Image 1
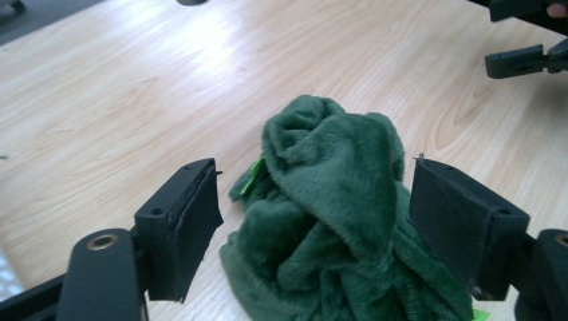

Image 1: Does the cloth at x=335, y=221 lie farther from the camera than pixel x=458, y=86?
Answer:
No.
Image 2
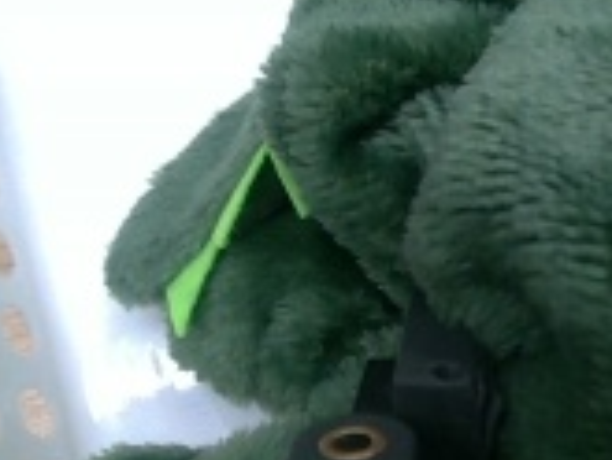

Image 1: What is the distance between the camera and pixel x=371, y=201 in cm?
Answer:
14.4 cm.
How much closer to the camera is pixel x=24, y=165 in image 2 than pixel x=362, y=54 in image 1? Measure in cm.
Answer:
17.1 cm.
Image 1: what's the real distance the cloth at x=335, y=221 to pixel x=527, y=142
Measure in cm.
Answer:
24.9 cm.
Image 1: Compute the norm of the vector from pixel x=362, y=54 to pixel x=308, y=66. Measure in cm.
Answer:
6.8 cm.
